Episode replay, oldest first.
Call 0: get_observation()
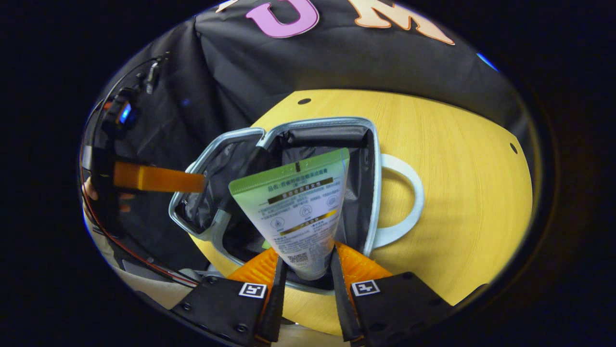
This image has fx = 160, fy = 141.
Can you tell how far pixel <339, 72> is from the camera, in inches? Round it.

17 inches.

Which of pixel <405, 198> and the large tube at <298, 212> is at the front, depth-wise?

The large tube at <298, 212>.

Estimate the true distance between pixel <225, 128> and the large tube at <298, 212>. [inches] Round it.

41 inches.

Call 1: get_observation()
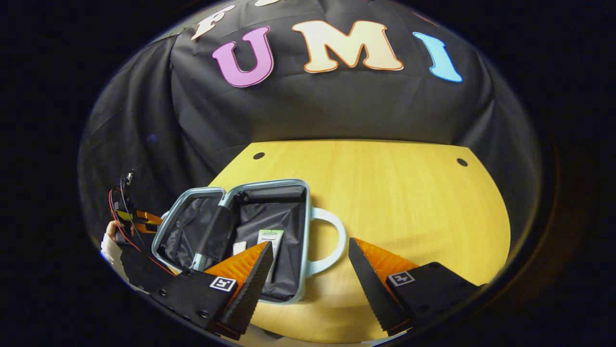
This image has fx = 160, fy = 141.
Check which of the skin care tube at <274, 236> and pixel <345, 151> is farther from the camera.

Pixel <345, 151>.

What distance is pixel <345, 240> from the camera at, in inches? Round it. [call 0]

8 inches.

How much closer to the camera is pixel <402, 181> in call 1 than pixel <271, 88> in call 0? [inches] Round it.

9 inches.

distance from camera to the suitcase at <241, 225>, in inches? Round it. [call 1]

14 inches.

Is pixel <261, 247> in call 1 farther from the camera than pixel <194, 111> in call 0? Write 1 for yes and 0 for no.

0

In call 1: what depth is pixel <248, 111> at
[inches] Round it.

23 inches.

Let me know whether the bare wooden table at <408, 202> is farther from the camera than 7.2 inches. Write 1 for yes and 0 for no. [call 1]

1

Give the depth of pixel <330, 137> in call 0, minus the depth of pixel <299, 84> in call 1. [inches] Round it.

-7 inches.

